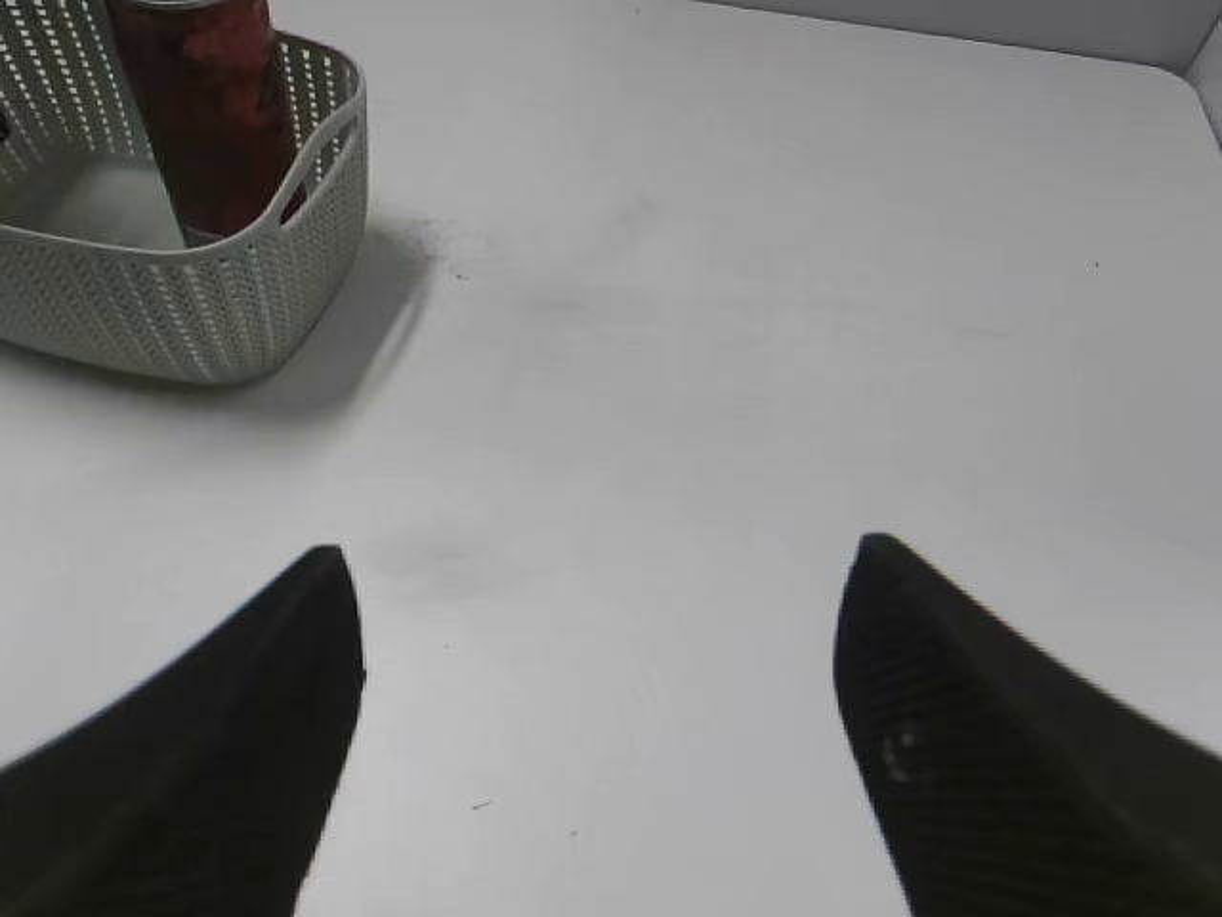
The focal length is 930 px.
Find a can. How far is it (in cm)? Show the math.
Pixel: (201, 62)
Edge pixels: (146, 124), (282, 95)
Apparent size = sqrt((282 - 146)**2 + (124 - 95)**2) = 139 px
True size ~ 5.2 cm
Depth = focal length * true size / apparent size = 930 * 5.2 / 139 = 34.8 cm
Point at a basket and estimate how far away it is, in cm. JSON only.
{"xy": [218, 314], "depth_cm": 35.3}
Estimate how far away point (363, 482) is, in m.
0.38
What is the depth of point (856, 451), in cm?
40.3
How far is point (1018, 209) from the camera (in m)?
0.51
